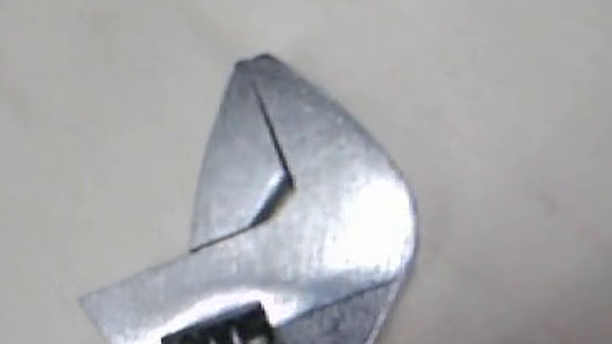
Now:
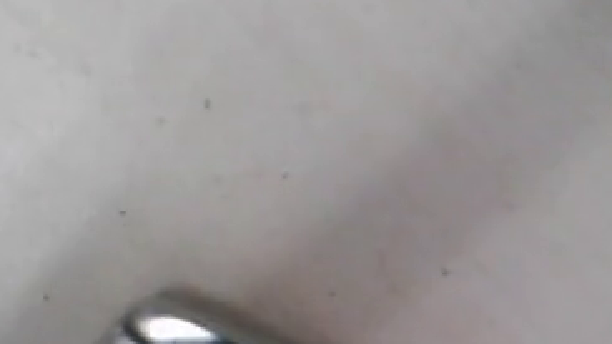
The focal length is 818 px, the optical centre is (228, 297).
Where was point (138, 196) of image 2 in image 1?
out of view
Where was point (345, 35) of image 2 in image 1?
out of view
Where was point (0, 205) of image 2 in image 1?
out of view
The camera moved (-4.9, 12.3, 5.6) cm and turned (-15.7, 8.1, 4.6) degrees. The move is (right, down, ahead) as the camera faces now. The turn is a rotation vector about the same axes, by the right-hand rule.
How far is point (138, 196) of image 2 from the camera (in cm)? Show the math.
In image 1: out of view, so can't triangulate
Depth ≈ 11.0 cm
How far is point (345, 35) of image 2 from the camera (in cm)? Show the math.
In image 1: out of view, so can't triangulate
Depth ≈ 10.2 cm
